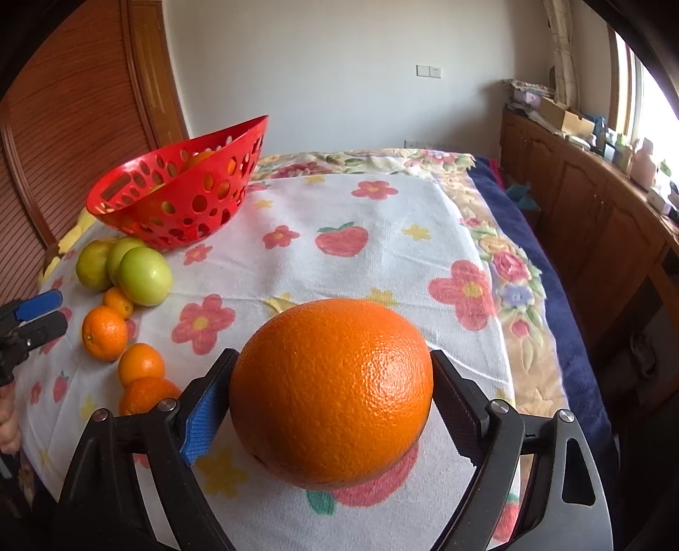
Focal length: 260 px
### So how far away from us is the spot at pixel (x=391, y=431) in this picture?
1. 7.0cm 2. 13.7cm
1

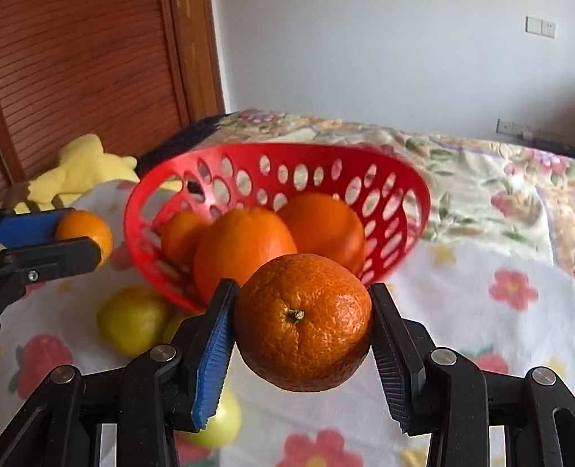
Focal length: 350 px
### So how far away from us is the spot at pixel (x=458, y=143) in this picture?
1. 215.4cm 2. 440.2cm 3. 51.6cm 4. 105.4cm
4

